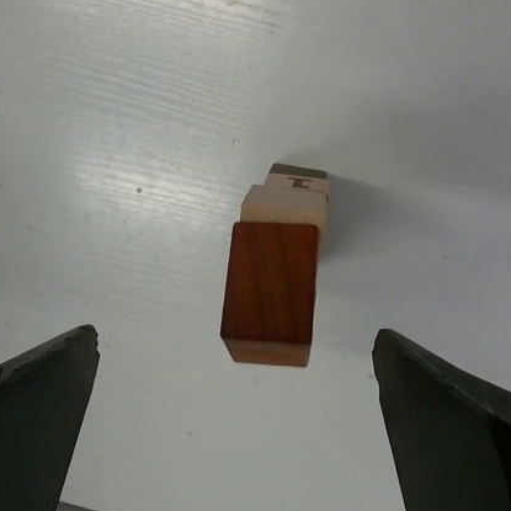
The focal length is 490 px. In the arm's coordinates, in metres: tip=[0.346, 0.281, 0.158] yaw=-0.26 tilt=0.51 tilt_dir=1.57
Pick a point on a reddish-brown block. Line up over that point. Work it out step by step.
Reddish-brown block: at (272, 264)
Going straight down, the gripper lands at: (241, 320)
Offset right in the image ≈ 0.008 m
Offset up in the image ≈ 0.016 m
Image right, in the arm's axes = (cos(yaw), sin(yaw)) = (cos(-0.26), sin(-0.26)) = (0.966, -0.257)
Image up, in the arm's axes = (-sin(yaw), cos(yaw)) = (0.257, 0.966)
Move = offset right · image right + offset up · image up = 0.008 · (0.966, -0.257) + 0.016 · (0.257, 0.966) = (0.012, 0.013) m
New position = tip + move = (0.346, 0.281) + (0.012, 0.013) = (0.358, 0.294) m
Length of the move = √(0.012² + 0.013²) = 0.018 m
Lined up to begin with (within 0.02 m)? 0.018 < 0.02, so yes
